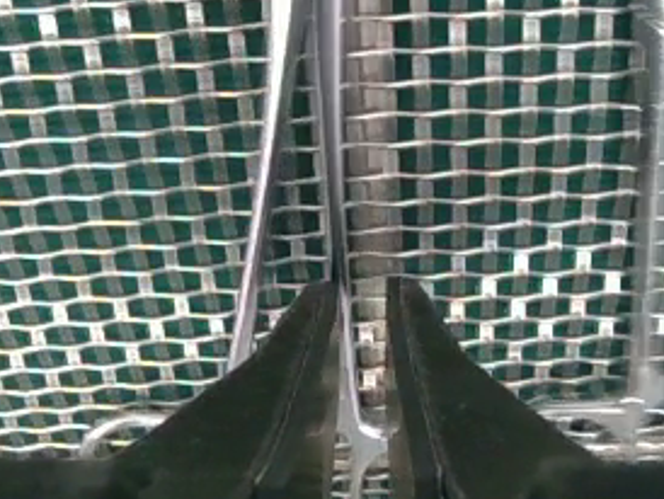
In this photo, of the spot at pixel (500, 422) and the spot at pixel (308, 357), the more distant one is the spot at pixel (308, 357).
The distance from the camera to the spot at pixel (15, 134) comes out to 14.2 cm.
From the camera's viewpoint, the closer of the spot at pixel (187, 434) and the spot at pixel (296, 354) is the spot at pixel (187, 434).
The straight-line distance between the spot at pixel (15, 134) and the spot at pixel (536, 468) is 9.7 cm.
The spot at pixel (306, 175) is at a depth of 14.6 cm.
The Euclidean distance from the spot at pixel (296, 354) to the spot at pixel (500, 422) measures 3.4 cm.
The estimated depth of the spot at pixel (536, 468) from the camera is 7.8 cm.
